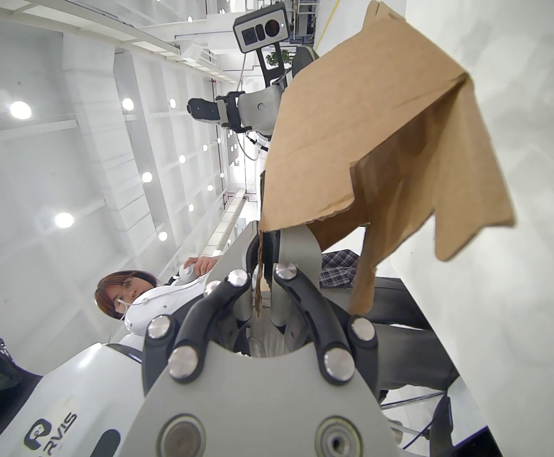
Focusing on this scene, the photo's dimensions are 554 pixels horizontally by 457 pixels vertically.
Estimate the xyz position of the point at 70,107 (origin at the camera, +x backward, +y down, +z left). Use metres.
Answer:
(-3.302, -1.864, 3.468)

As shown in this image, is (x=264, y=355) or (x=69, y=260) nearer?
(x=264, y=355)

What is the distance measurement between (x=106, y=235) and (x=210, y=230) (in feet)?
9.569

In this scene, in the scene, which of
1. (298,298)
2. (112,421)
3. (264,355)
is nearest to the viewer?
(298,298)

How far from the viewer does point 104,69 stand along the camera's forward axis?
3515 mm

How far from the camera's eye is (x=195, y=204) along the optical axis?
6.129 metres

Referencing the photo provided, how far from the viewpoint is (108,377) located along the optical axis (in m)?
0.270

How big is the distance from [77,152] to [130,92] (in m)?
1.642

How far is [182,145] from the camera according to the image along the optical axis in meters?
5.499

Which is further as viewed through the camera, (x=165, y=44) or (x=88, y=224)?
(x=165, y=44)

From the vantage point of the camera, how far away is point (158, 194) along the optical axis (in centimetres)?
475.8

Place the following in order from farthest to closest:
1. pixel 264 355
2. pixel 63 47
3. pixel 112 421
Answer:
pixel 63 47 > pixel 264 355 > pixel 112 421

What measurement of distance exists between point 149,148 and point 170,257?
2.604 meters

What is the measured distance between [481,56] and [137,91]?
539.5 cm

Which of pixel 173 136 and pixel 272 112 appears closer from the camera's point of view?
pixel 272 112

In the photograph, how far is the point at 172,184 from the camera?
205.20 inches

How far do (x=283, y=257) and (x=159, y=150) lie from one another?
5.618 meters

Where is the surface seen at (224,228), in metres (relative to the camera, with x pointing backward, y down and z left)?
(-6.490, 0.398, 1.493)

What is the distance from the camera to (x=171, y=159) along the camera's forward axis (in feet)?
16.875

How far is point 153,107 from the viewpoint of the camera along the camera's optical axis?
4.594m

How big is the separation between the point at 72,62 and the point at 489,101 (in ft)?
16.728

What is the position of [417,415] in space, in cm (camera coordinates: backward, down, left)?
(-100.7, 111.0, -80.9)

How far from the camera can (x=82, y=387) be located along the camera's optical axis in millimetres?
248
